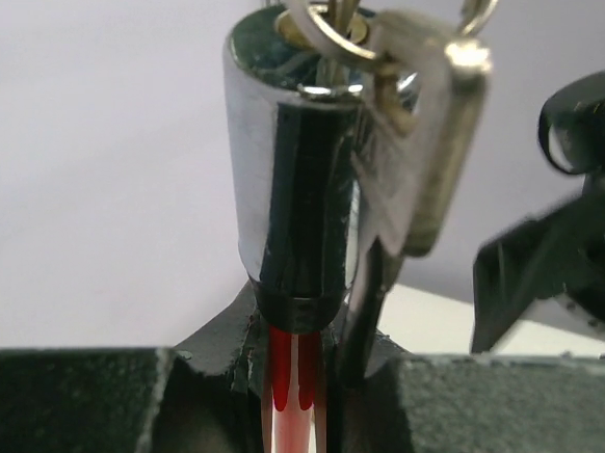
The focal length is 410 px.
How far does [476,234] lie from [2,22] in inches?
30.41

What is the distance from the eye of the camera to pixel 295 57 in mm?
62

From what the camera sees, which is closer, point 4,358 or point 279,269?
point 4,358

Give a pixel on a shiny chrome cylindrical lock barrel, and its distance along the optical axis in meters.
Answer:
[292,165], 0.068 meters

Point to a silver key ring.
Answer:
(321, 24)

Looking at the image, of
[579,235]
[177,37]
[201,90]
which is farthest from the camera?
[201,90]

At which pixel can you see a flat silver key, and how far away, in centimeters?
(435, 154), 4.6 centimeters

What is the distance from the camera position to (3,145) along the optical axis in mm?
429

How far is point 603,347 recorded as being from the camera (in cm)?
70.1

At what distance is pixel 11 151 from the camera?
438 mm

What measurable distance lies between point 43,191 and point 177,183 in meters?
0.214

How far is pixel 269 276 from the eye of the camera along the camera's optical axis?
0.085 m

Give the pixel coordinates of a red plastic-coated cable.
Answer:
(292, 425)

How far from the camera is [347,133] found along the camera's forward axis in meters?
0.062

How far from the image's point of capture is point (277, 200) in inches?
2.88

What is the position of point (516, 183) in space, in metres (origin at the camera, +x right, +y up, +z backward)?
(0.367, 0.074, -0.703)

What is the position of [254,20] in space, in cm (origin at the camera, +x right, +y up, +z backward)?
(-0.8, 3.5, -6.9)

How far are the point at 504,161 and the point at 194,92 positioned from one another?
52.9cm

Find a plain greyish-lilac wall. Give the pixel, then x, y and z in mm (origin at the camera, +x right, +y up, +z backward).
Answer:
(86, 133), at (-273, 118, -508)

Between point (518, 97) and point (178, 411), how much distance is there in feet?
2.383

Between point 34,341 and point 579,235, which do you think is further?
point 34,341

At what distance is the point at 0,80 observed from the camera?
416 millimetres
